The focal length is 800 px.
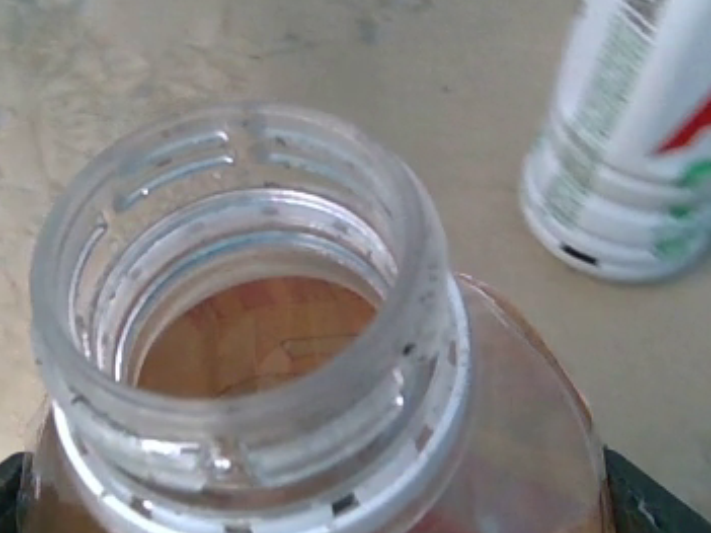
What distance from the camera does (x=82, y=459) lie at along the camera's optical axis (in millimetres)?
72

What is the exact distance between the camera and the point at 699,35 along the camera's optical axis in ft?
0.63

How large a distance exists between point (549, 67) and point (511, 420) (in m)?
0.28

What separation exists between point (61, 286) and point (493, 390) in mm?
45

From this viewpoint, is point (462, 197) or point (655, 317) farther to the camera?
point (462, 197)

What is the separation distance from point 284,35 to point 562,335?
0.580ft

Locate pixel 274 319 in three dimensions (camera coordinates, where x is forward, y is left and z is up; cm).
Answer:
(9.7, 1.0, -0.6)

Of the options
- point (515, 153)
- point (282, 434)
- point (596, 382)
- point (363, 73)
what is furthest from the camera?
point (363, 73)

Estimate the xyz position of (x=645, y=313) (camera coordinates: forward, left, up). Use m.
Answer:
(0.276, -0.097, -0.015)

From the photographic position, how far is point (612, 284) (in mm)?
281

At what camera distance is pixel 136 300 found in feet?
0.30

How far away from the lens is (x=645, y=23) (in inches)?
7.79

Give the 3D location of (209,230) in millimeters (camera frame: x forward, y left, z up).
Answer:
(93, 17, 4)

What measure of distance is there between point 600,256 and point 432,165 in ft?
0.25

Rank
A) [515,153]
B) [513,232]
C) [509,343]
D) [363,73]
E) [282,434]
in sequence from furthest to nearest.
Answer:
[363,73]
[515,153]
[513,232]
[509,343]
[282,434]

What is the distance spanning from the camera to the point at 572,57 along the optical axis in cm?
23.0

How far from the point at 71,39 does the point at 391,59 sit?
0.469 ft

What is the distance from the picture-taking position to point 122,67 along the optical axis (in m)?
0.33

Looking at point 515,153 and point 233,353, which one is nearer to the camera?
point 233,353

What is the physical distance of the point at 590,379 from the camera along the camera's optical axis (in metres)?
0.26

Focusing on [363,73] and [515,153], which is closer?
[515,153]

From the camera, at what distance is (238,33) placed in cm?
34.6
